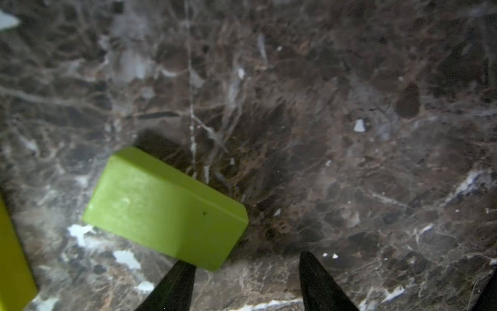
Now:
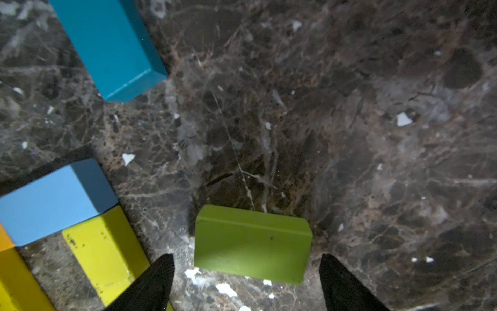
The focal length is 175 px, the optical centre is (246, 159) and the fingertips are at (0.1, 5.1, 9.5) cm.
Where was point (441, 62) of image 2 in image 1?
[399, 88]
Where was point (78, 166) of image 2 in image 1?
out of view
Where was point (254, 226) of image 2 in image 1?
[187, 192]
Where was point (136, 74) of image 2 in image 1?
out of view
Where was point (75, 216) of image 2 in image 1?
out of view
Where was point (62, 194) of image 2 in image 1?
out of view
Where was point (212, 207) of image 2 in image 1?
[136, 152]
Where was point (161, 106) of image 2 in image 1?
out of view
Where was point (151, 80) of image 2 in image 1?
out of view
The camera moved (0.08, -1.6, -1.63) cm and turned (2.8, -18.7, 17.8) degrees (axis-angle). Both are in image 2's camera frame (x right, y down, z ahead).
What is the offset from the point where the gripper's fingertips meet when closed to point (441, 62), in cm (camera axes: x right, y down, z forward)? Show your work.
Match in image 1: (399, 88)
Lens distortion: small
Corrected for the turn = (399, 88) rotated by (-2.8, 18.7, -17.8) degrees = (488, -2)
Parallax in y = -2 - 62 = -64 px
Pixels from centre = -2 - 159 = -161 px
Depth = (focal length * move down - pixels from centre * move ahead) / parallax = (175 * (-1.6) - (-161) * (-1.63)) / (-64) = (-280 - 262.43) / (-64) = -542.43 / (-64) = 8.5 cm
Right of the camera ≈ 9.5 cm
Down from the camera ≈ -4.4 cm
From the fingertips = (right, down, depth) - fingertips = (9.5, -4.4, 8.5) - (0.1, 5.1, 9.5) = (9.4, -9.5, -1.0) cm
Between the fingers? no
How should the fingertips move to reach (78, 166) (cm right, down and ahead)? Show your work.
Match in image 1: out of view, so can't triangulate
Depth ≈ 9.3 cm
Right of the camera = (x - centre x) * depth / focal length = (78 - 246) * 9.3 / 175 = -8.9 cm
Down from the camera = (y - centre y) * depth / focal length = (166 - 159) * 9.3 / 175 = 0.4 cm
From the fingertips = (right, down, depth) - fingertips = (-8.9, 0.4, 9.3) - (0.1, 5.1, 9.5) = (-9.0, -4.7, -0.2) cm
Between the fingers? no
